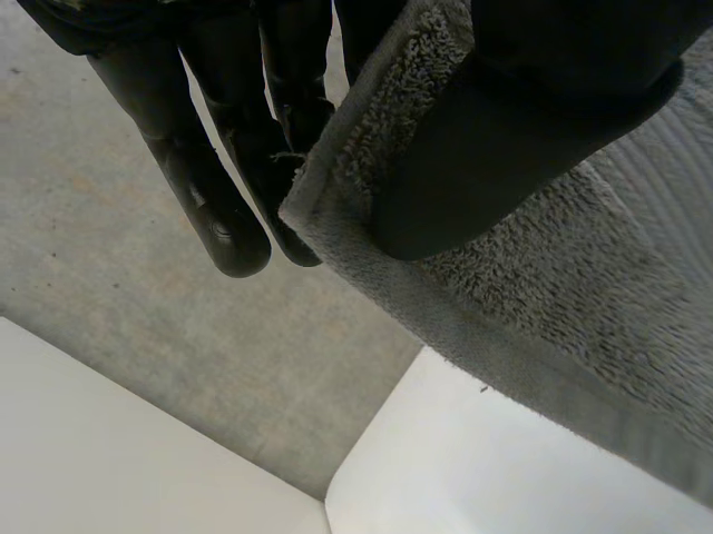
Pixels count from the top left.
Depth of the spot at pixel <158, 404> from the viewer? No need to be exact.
about 27 in

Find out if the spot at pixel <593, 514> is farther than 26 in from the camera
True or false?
false

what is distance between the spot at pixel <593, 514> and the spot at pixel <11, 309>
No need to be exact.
about 31 in

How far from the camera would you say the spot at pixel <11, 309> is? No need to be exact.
about 25 in

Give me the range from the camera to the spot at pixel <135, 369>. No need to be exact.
about 27 in

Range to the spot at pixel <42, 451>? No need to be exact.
about 18 in

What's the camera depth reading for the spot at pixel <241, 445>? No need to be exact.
about 28 in

